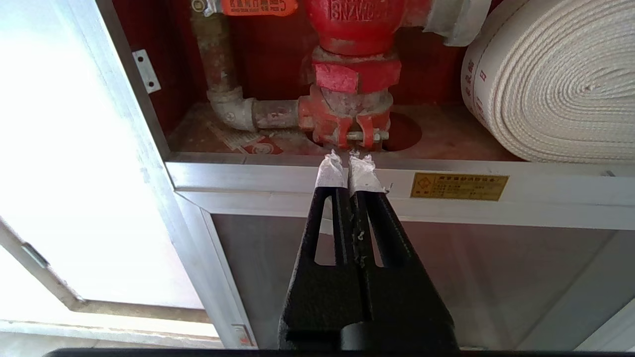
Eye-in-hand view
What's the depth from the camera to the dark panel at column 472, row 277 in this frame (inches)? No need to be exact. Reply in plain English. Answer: The distance between the lens and the dark panel at column 472, row 277 is 17 inches.
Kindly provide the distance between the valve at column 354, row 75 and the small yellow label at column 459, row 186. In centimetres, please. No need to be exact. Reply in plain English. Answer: Going straight from the valve at column 354, row 75 to the small yellow label at column 459, row 186 covers 16 centimetres.
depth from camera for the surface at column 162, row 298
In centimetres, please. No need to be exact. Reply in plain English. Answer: The surface at column 162, row 298 appears at a camera distance of 101 centimetres.
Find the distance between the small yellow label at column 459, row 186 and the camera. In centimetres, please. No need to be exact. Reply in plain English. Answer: The small yellow label at column 459, row 186 appears at a camera distance of 33 centimetres.
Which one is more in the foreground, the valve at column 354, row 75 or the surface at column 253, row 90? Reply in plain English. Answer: For the valve at column 354, row 75 versus the surface at column 253, row 90, closer to the camera is the valve at column 354, row 75.
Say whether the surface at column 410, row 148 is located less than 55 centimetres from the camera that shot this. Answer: Yes
